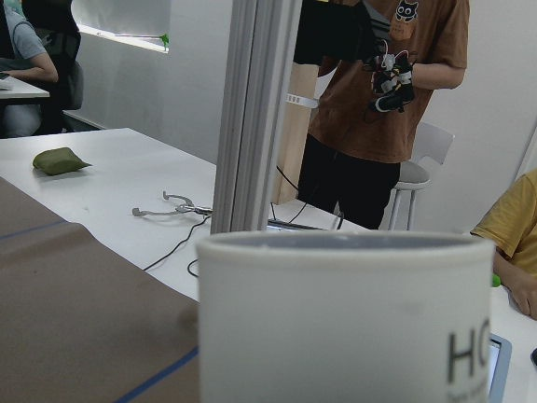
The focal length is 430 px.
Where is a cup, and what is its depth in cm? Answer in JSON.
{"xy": [342, 340], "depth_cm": 11.2}
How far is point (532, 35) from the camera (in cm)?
189.4
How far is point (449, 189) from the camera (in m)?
2.266
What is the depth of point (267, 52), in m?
0.404
